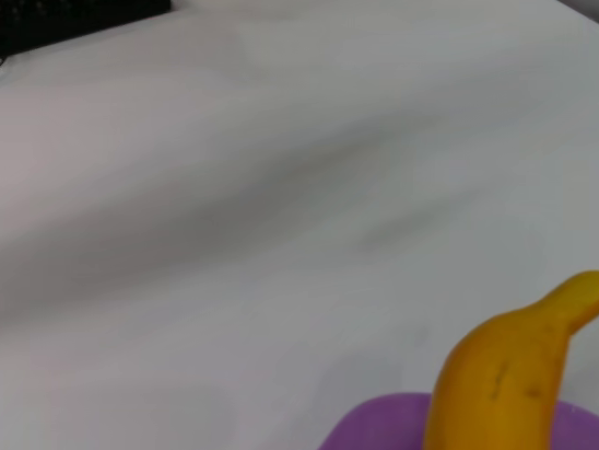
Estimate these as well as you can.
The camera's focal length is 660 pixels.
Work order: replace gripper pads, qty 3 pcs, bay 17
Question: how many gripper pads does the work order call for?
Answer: It calls for 3 pcs.

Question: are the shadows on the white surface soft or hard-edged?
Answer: The shadows are soft and blurry.

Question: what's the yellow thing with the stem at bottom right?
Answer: It's a banana, either real or a toy one.

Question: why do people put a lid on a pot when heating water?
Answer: The lid traps heat and steam, so the water boils faster.

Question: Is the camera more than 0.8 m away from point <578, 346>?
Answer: nope

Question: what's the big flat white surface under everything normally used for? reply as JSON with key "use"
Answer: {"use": "putting things on or working at"}

